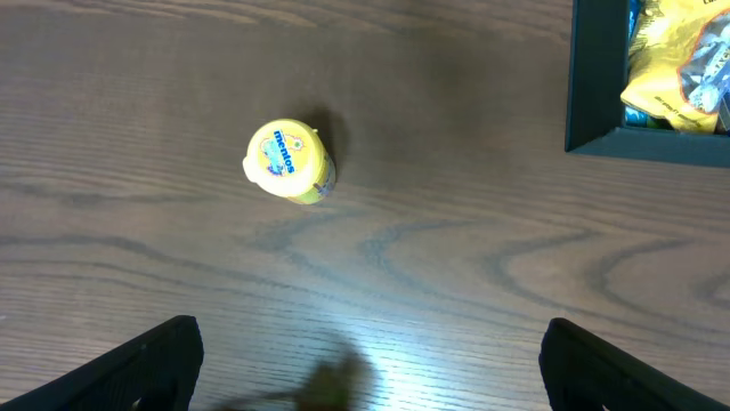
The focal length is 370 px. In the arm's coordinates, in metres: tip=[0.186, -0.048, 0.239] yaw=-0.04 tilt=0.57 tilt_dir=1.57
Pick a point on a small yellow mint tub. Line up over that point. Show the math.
Small yellow mint tub: at (288, 161)
Where the gripper would land: (372, 273)
Error right in the image ≈ -0.060 m
Error up in the image ≈ 0.083 m
Image right, in the arm's axes = (cos(yaw), sin(yaw)) = (cos(-0.04), sin(-0.04)) = (0.999, -0.040)
Image up, in the arm's axes = (-sin(yaw), cos(yaw)) = (0.040, 0.999)
Move = error right · image right + error up · image up = -0.060 · (0.999, -0.040) + 0.083 · (0.040, 0.999) = (-0.057, 0.085) m
Target = tip + move = (0.186, -0.048) + (-0.057, 0.085) = (0.129, 0.037) m
Distance to move = √((-0.057)² + 0.085²) = 0.102 m
Lined up before the move (within 0.02 m)? 0.102 ≥ 0.02, so no
